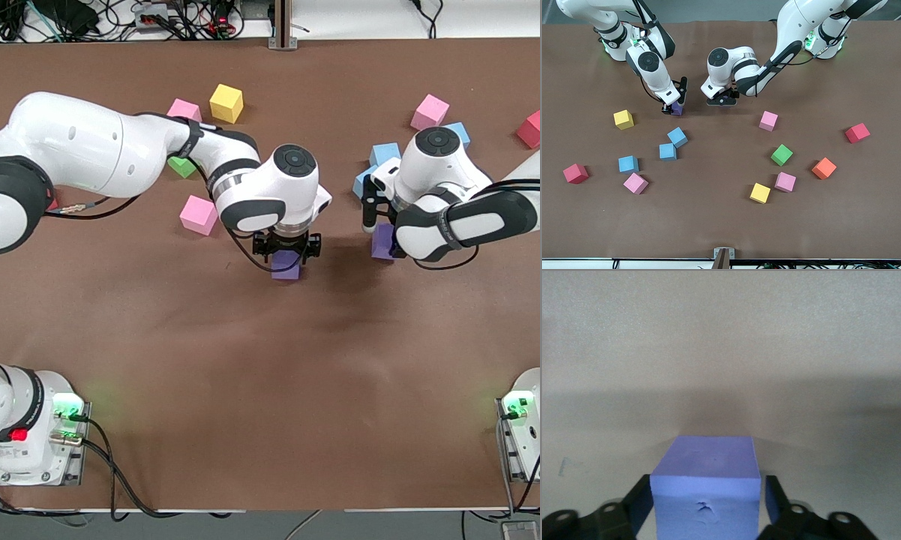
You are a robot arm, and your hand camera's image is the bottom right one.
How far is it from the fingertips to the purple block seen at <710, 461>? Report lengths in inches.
1.7 inches in a straight line.

